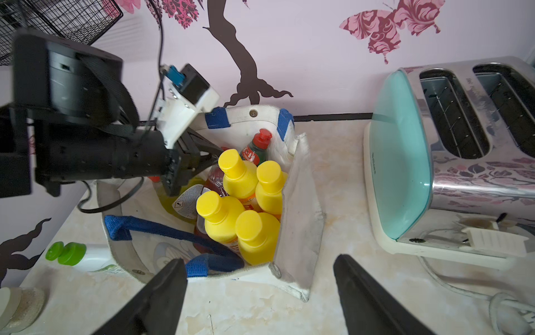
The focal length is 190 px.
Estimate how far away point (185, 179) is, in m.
0.28
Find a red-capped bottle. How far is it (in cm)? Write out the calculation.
Pixel: (253, 154)
Opposite edges: (251, 141), (267, 154)
Apparent size = sqrt((267 - 251)^2 + (154 - 141)^2) = 21 px
Physical size ≈ 3.7 cm
Distance = focal length * physical size / apparent size = 190 * 3.7 / 21 = 33.5 cm
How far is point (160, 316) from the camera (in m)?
0.08
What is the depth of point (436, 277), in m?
0.30
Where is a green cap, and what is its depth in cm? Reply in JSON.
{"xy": [54, 251], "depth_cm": 28.0}
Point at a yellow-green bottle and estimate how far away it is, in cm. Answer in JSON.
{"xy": [257, 226], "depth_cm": 17.8}
